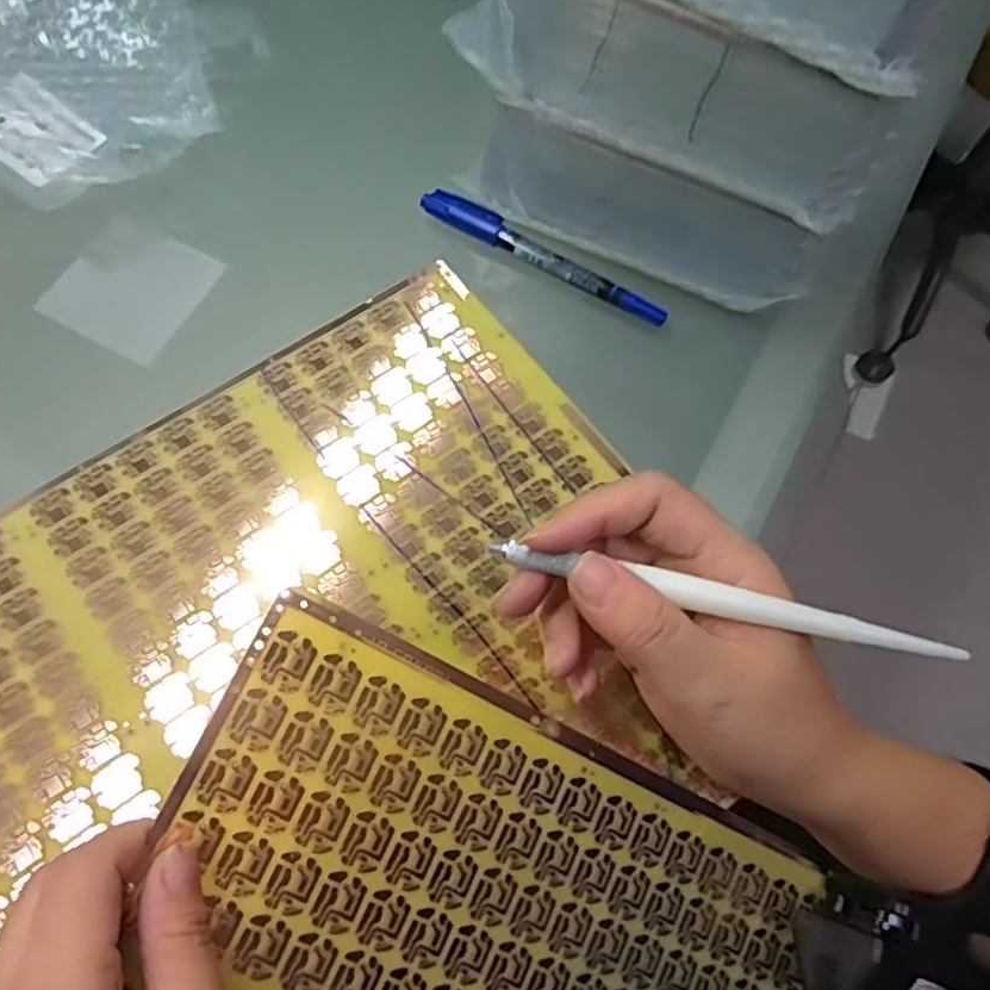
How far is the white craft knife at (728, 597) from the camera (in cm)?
20.9
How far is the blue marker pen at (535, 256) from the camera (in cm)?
35.2
